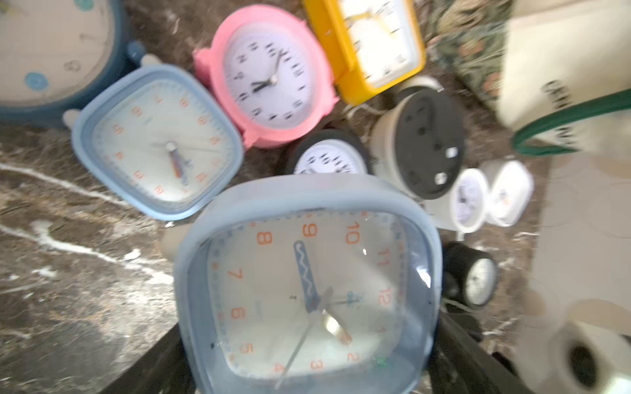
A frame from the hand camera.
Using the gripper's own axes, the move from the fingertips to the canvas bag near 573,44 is 27.6 cm to the right, 11.7 cm up and 21.3 cm forward.
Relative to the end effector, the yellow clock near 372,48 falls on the right.
